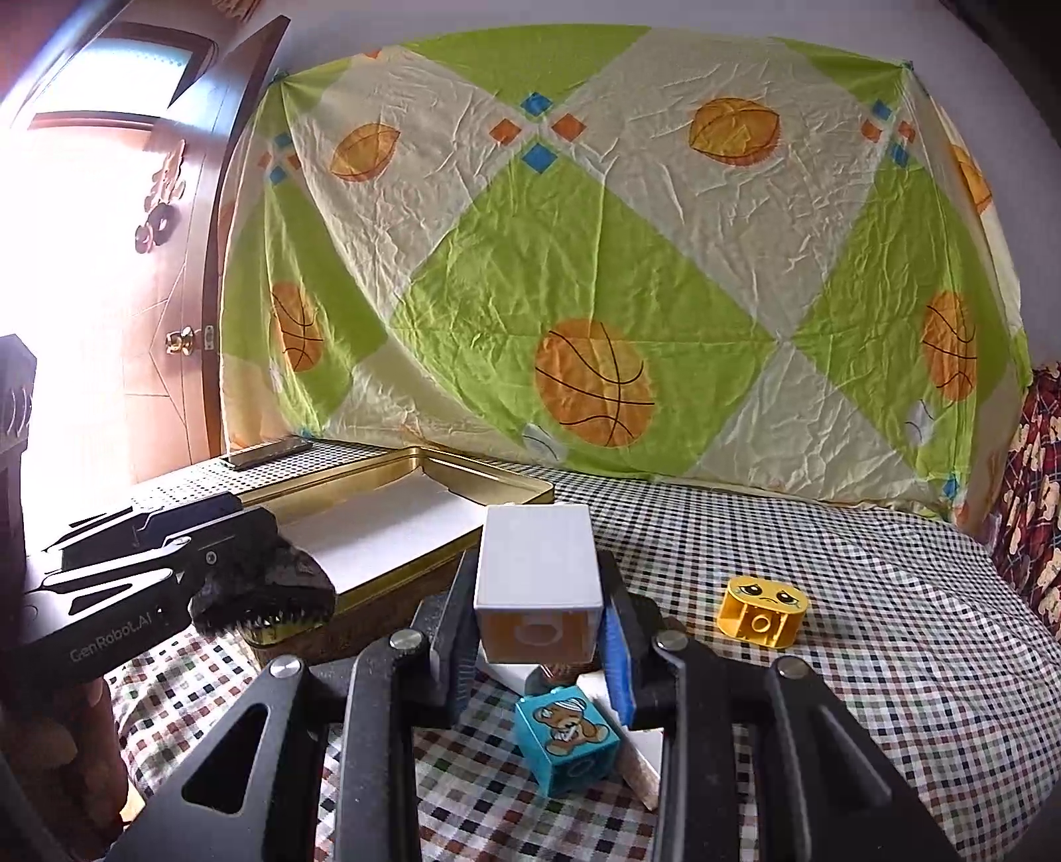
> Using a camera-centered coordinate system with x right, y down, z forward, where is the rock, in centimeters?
(-11.2, 5.5, 13.6)
